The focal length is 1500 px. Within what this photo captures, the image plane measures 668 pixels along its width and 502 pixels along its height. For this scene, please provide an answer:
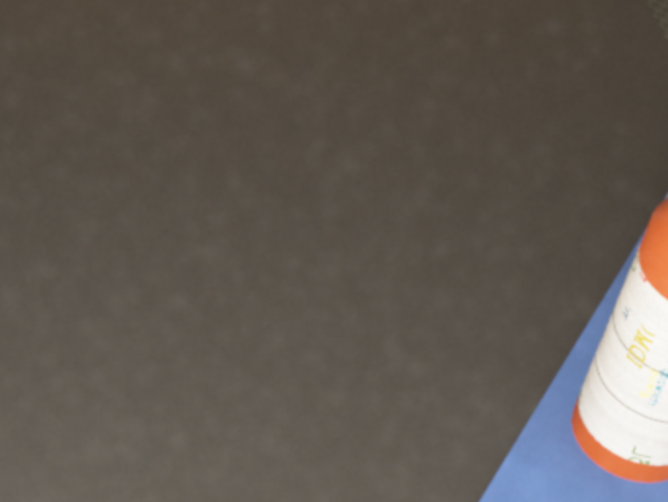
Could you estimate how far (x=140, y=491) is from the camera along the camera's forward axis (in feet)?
2.42

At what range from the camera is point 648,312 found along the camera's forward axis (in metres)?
0.72

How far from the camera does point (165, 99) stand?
3.119ft

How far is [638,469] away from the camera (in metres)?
0.78

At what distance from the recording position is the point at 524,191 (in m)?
0.94

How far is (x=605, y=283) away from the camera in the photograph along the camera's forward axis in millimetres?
891
